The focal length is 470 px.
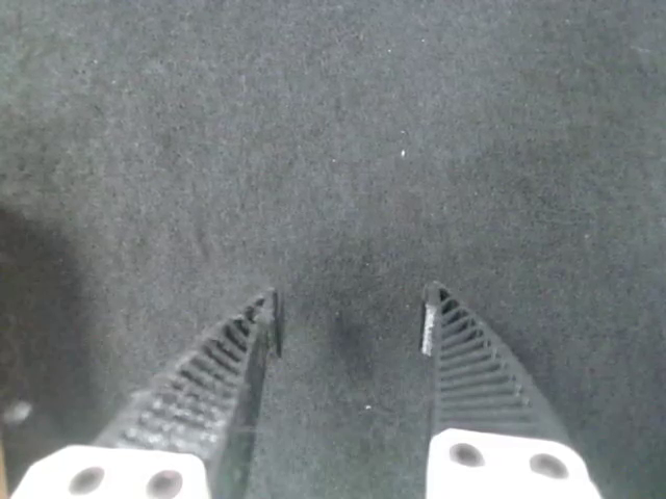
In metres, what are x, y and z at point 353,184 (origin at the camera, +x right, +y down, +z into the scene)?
(0.008, -0.018, 0.146)

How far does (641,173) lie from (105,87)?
0.551 ft

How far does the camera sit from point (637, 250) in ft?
0.47

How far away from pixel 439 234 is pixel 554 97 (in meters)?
0.06

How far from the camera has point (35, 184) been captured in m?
0.15

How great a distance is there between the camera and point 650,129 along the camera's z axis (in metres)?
0.14

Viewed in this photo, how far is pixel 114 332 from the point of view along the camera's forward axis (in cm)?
14.5

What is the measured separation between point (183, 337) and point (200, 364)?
0.165 feet

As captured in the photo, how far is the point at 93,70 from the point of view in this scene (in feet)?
0.49

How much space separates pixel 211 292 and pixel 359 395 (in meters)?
0.06

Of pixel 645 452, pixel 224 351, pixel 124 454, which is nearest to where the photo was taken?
pixel 124 454

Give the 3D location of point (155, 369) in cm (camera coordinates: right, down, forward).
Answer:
(-5.2, 3.8, 14.4)

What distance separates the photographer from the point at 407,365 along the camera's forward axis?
14.3cm

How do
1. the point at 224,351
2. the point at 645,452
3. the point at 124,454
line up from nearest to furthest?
the point at 124,454
the point at 224,351
the point at 645,452

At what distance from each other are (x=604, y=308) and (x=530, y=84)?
0.07m

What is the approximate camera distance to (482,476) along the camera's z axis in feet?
0.23

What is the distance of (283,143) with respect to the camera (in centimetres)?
14.8

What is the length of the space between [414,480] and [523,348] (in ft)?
0.17

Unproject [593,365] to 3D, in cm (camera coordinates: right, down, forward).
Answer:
(7.9, 3.6, 14.1)

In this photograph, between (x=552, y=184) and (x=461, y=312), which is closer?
(x=461, y=312)

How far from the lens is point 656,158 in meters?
0.14

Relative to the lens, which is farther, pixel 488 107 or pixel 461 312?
pixel 488 107

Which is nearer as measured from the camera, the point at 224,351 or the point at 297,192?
the point at 224,351
